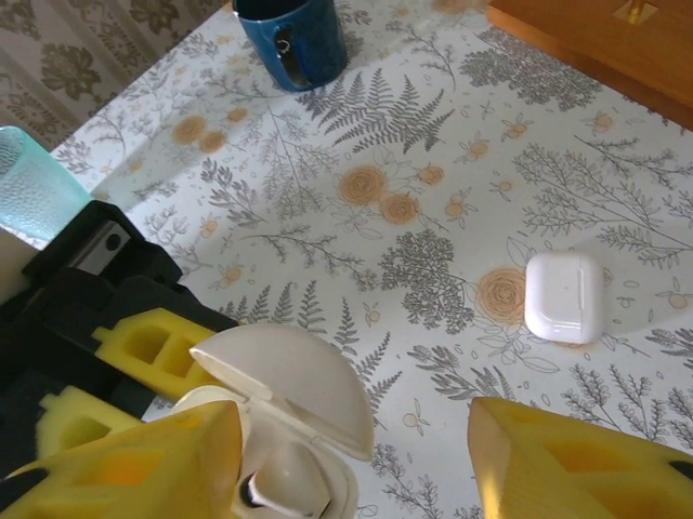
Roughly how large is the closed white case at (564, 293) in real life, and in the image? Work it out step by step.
True size ≈ 5.6 cm
Edges: (564, 252), (564, 342)
Size in pixels = 342 - 252 = 90 px
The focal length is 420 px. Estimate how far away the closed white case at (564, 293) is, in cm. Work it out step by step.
Distance = focal length * true size / size in pixels = 420 * 5.6 / 90 = 26.1 cm
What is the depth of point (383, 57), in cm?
42.2
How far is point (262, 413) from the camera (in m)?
0.098
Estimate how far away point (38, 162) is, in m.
0.346
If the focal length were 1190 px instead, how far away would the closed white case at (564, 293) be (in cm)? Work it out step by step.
Distance = focal length * true size / size in pixels = 1190 * 5.6 / 90 = 74.0 cm
